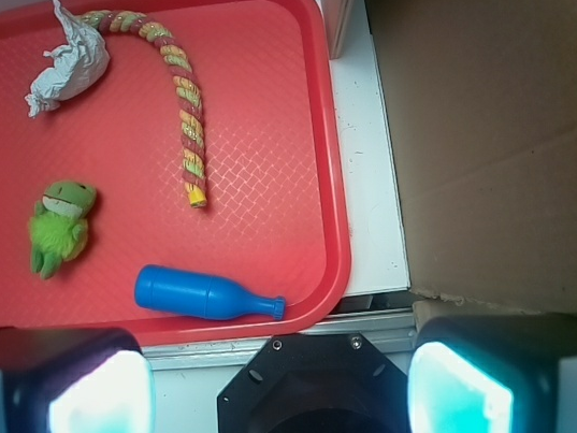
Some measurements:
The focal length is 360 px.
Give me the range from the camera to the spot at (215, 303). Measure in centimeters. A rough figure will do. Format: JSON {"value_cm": 26}
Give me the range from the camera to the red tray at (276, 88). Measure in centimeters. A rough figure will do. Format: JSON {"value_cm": 30}
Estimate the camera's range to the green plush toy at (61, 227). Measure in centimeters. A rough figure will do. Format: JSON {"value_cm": 25}
